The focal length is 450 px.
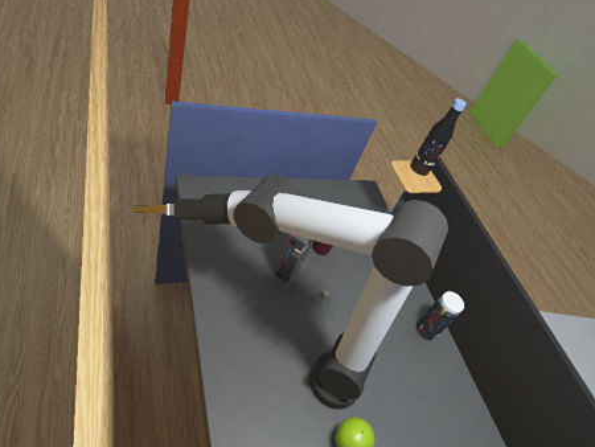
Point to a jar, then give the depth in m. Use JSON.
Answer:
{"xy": [439, 315], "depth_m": 1.118}

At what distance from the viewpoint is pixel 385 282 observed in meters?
0.73

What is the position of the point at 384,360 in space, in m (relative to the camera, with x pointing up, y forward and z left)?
(-0.340, 1.122, -0.215)

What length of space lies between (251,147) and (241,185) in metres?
0.20

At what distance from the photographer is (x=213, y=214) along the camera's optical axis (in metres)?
0.90

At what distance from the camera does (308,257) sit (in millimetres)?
1275

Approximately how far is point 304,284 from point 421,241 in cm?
60.0

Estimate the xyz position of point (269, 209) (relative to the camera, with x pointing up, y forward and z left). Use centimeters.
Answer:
(2.5, 82.9, 5.1)

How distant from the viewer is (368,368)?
3.148ft

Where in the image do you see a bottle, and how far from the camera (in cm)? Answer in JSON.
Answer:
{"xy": [436, 140], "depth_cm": 118.3}

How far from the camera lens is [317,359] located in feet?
3.42

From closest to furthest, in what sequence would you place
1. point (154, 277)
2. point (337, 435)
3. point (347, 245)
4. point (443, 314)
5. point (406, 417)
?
point (347, 245)
point (337, 435)
point (406, 417)
point (443, 314)
point (154, 277)

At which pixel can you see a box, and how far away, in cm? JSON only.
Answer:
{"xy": [292, 257], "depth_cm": 112.4}

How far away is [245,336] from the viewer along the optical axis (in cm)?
106.6

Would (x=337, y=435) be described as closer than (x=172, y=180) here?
Yes

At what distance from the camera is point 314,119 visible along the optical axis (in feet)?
4.95

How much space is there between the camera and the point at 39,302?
1.83m

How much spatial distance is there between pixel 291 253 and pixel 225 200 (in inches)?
11.09

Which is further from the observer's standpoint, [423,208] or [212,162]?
[212,162]

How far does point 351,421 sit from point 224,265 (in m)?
0.49
